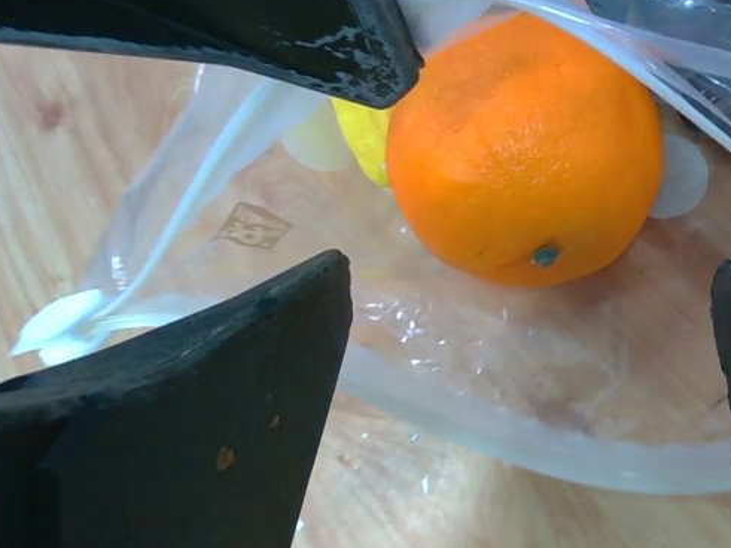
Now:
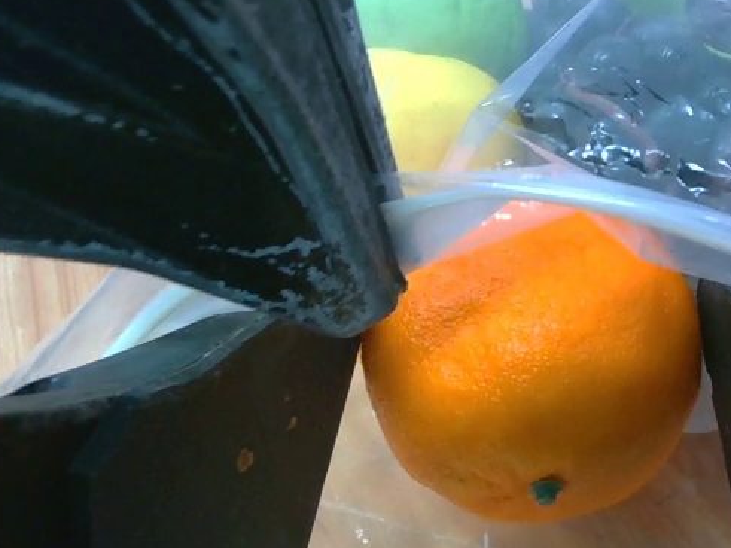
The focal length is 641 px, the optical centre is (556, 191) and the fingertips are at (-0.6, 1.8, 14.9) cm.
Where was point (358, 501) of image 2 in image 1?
[392, 292]
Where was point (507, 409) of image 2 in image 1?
[510, 194]
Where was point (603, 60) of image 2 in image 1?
out of view
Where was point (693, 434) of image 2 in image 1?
[662, 218]
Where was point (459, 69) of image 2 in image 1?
out of view
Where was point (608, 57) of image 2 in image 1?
out of view
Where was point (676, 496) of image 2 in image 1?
[653, 267]
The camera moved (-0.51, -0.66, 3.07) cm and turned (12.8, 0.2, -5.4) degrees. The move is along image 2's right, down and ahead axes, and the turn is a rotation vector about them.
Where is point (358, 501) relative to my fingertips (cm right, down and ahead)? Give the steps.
Same point in image 1: (392, 292)
Lens distortion: small
Corrected for the turn = (392, 292) rotated by (-12.8, -0.2, 5.4) degrees = (363, 429)
Disparity in y = 429 - 501 = -72 px
Pixels from centre = 429 - 191 = 238 px
Depth = (focal length · move down - pixels from centre · move ahead) / disparity = (641 · (-0.66) - 238 · 3.07) / (-72) = (-423.06 - 730.66) / (-72) = -1153.72 / (-72) = 16.0 cm
Right of the camera = (x - centre x) · depth / focal length = (358 - 556) · 16.0 / 641 = -4.9 cm
Down from the camera = (y - centre y) · depth / focal length = (501 - 191) · 16.0 / 641 = 7.7 cm
Offset = (right, down, depth) - fingertips = (-4.9, 7.7, 16.0) - (-0.6, 1.8, 14.9) = (-4.3, 5.9, 1.1) cm
Would the fingertips close on that exact spot? no
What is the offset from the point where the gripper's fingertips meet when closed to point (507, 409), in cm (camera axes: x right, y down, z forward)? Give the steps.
Same point in image 1: (510, 194)
Lens distortion: small
Corrected for the turn = (510, 194) rotated by (-12.8, -0.2, 5.4) degrees = (500, 335)
Disparity in y = 335 - 409 = -74 px
Pixels from centre = 335 - 191 = 144 px
Depth = (focal length · move down - pixels from centre · move ahead) / disparity = (641 · (-0.66) - 144 · 3.07) / (-74) = (-423.06 - 442.08) / (-74) = -865.14 / (-74) = 11.7 cm
Right of the camera = (x - centre x) · depth / focal length = (507 - 556) · 11.7 / 641 = -0.9 cm
Down from the camera = (y - centre y) · depth / focal length = (409 - 191) · 11.7 / 641 = 4.0 cm
Offset = (right, down, depth) - fingertips = (-0.9, 4.0, 11.7) - (-0.6, 1.8, 14.9) = (-0.3, 2.2, -3.2) cm
Would the fingertips close on that exact spot? maybe
